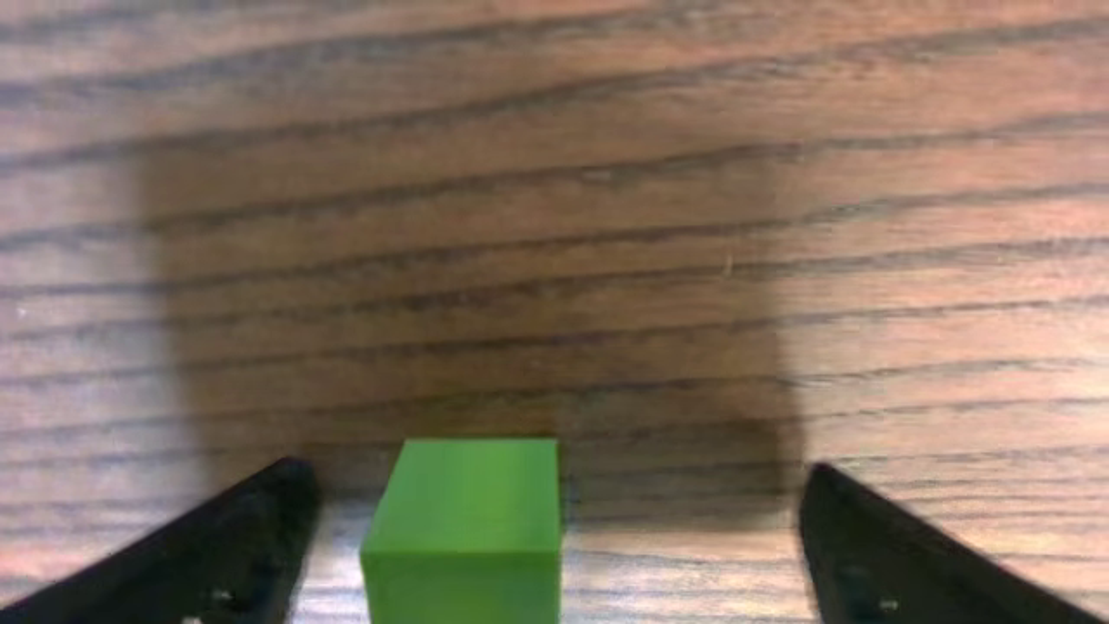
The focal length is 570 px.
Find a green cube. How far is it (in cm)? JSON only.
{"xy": [463, 527], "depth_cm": 7.5}
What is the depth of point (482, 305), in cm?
9.5
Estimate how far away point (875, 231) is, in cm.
9.2
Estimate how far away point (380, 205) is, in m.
0.09
